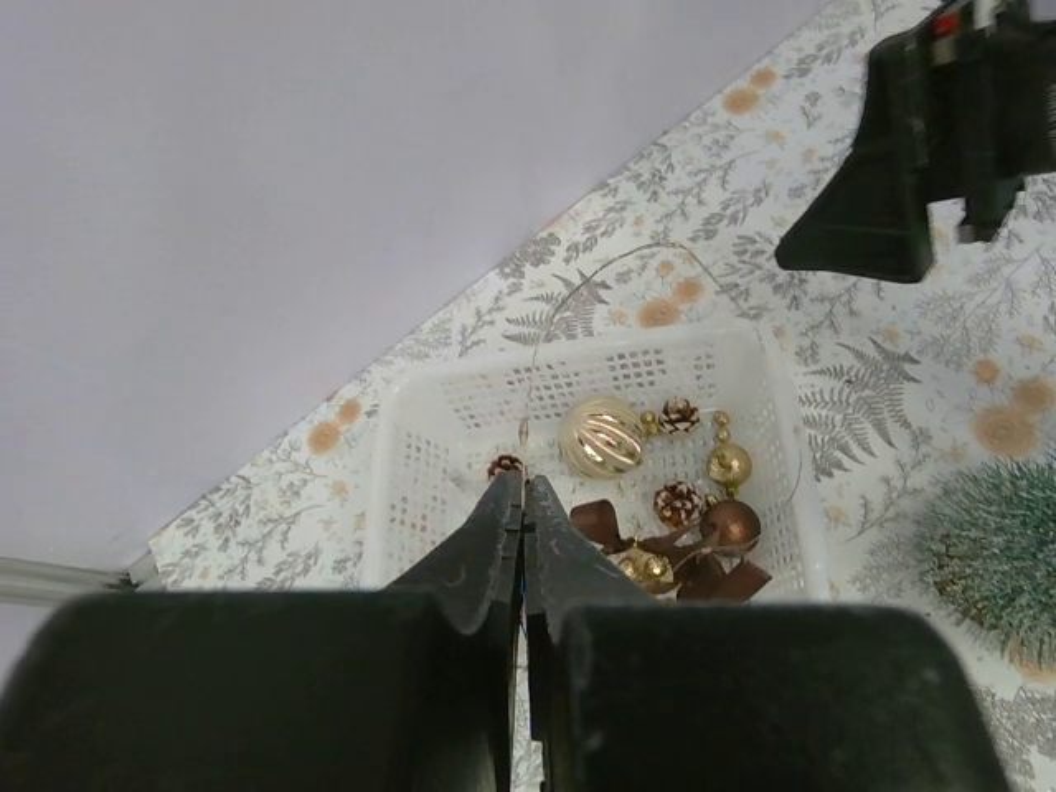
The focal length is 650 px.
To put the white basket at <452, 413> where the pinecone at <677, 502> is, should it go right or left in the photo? right
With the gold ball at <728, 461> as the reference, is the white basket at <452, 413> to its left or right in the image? left
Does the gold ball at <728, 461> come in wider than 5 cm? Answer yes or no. No
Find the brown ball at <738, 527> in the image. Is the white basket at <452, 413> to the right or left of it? left
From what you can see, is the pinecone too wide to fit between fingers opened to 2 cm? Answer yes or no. Yes
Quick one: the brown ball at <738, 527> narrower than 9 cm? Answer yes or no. Yes
